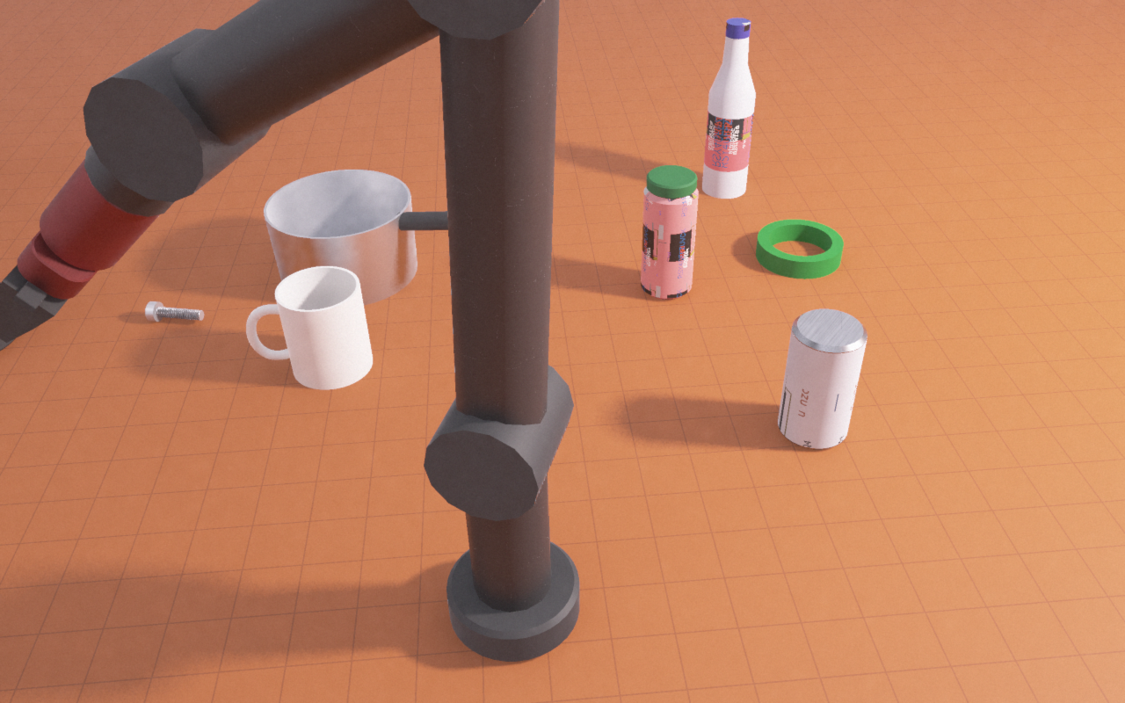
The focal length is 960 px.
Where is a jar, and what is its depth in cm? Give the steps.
Pixel: (669, 231)
Edges: (667, 299), (672, 165)
Apparent span = √((672 − 667)² + (299 − 165)²) = 134 px
Physical span ≈ 15.2 cm
Depth = focal length × physical span ÷ apparent span = 960 × 15.2 ÷ 134 = 108.9 cm
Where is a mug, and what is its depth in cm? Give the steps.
Pixel: (319, 334)
Edges: (296, 272), (317, 388)
Apparent span = √((317 − 296)² + (388 − 272)²) = 118 px
Physical span ≈ 12.3 cm
Depth = focal length × physical span ÷ apparent span = 960 × 12.3 ÷ 118 = 100.1 cm
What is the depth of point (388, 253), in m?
1.109
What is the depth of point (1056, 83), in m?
1.617
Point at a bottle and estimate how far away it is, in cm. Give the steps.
Pixel: (729, 117)
Edges: (721, 198), (739, 18)
Apparent span = √((739 − 721)² + (198 − 18)²) = 181 px
Physical span ≈ 23.6 cm
Depth = focal length × physical span ÷ apparent span = 960 × 23.6 ÷ 181 = 125.2 cm
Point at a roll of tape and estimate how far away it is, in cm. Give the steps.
Pixel: (794, 262)
Edges: (757, 244), (841, 253)
Apparent span = √((841 − 757)² + (253 − 244)²) = 84 px
Physical span ≈ 9.9 cm
Depth = focal length × physical span ÷ apparent span = 960 × 9.9 ÷ 84 = 113.1 cm
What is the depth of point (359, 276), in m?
1.101
